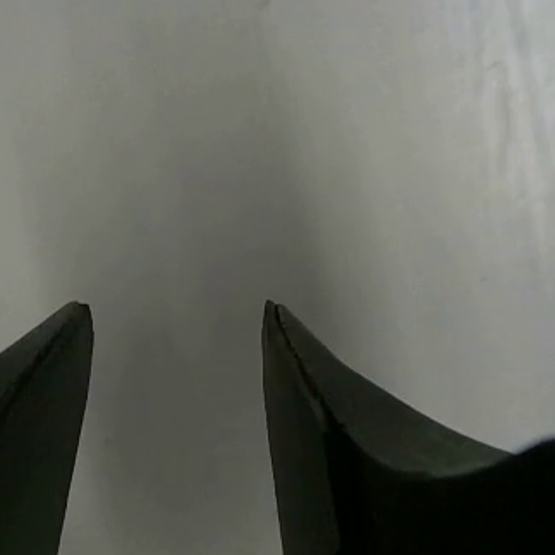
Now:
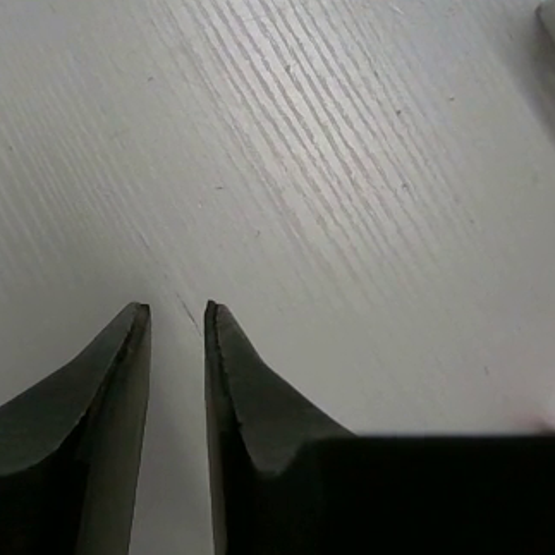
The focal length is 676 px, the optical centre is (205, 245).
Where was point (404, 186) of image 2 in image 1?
out of view
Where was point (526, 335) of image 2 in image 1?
out of view
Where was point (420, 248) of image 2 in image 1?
out of view
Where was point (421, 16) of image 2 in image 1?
out of view
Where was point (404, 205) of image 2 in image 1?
out of view
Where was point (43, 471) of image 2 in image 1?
on the gripper
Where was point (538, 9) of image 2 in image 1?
out of view
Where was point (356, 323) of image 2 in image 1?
out of view
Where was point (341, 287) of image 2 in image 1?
out of view
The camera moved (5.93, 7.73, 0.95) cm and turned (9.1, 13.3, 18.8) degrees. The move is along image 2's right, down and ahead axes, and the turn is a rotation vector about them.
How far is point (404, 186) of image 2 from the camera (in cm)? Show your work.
In image 1: out of view, so can't triangulate
Depth by eye ≈ 21.7 cm
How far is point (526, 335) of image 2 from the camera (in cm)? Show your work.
In image 1: out of view, so can't triangulate
Depth by eye ≈ 22.0 cm
